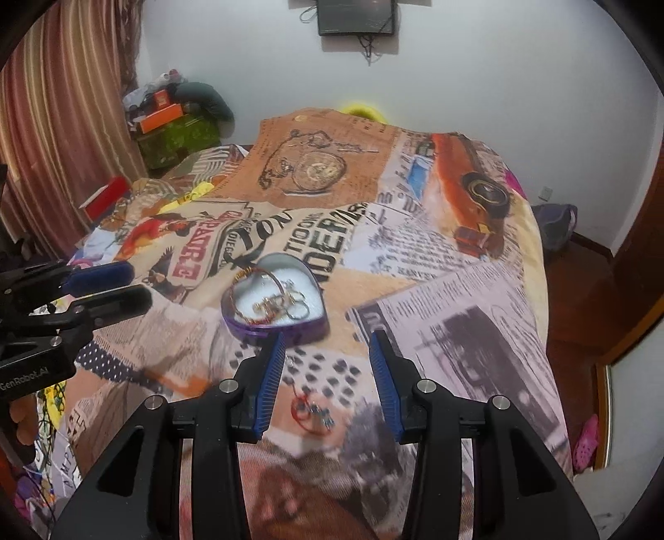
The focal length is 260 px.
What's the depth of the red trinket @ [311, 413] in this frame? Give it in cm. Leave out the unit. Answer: 18.6
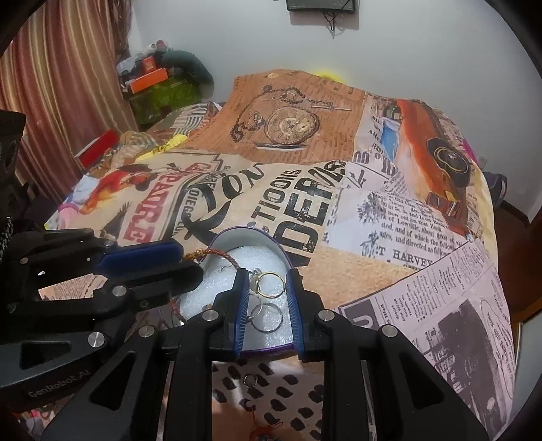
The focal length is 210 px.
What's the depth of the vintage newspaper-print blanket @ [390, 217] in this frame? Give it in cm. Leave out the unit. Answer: 19.0
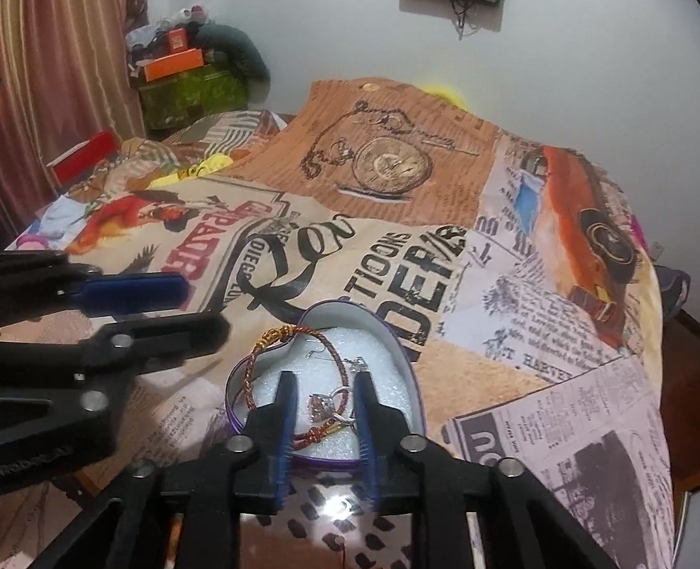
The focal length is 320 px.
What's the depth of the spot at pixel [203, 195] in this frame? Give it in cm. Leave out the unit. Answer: 39.5
